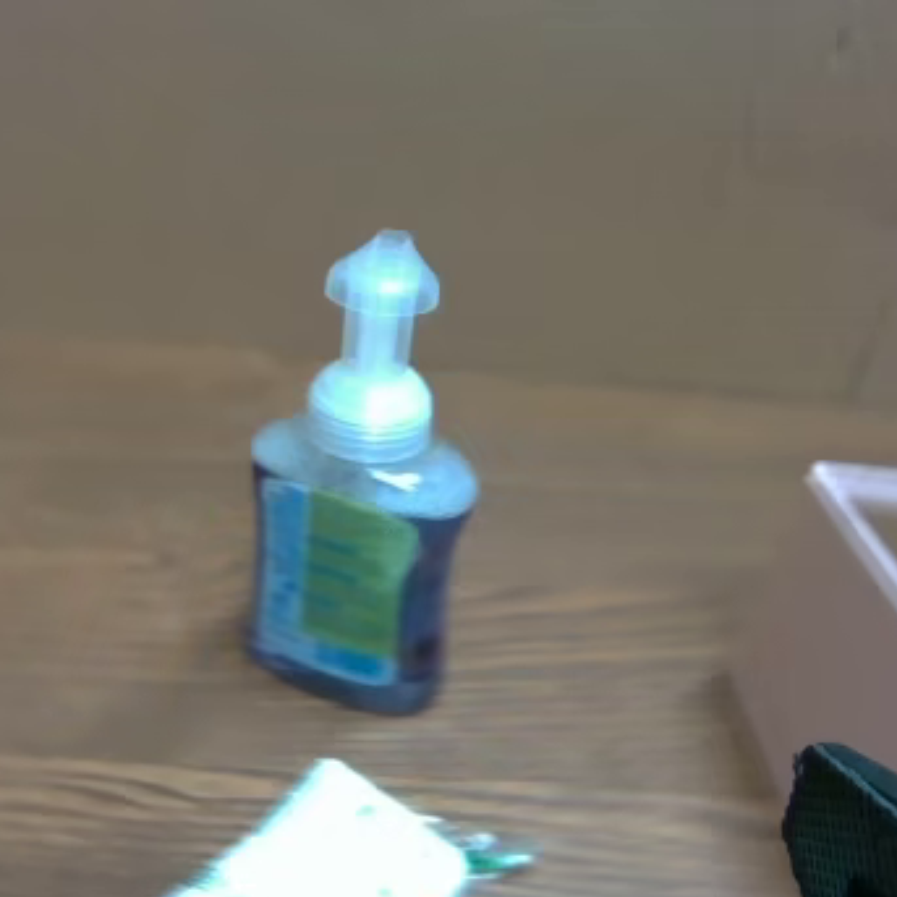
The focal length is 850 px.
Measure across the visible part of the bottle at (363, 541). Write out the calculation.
Physical size ≈ 17.0 cm
Edges: (361, 707), (367, 244)
Size in pixels = √((367 − 361)² + (707 − 244)²) = 463 px
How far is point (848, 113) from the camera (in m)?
0.535
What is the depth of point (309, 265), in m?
0.582
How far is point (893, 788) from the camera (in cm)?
8.0
